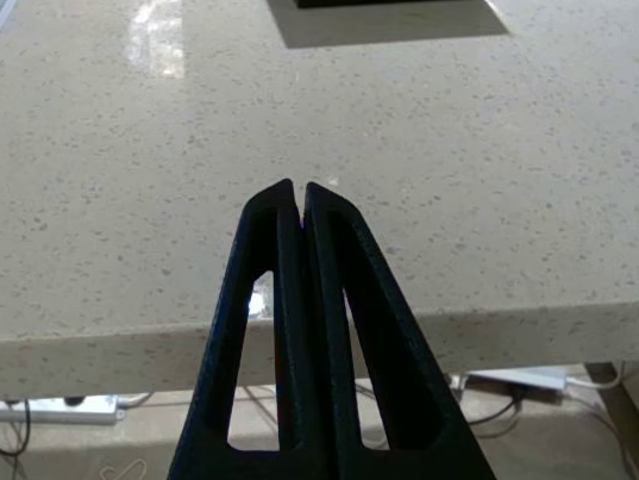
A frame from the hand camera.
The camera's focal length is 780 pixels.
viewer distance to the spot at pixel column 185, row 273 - 0.33 m
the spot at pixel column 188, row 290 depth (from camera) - 0.32 m
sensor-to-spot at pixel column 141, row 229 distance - 0.35 m
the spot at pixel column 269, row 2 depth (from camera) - 0.54 m
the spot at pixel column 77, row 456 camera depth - 1.22 m
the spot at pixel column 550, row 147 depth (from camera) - 0.43 m
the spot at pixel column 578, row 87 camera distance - 0.48 m
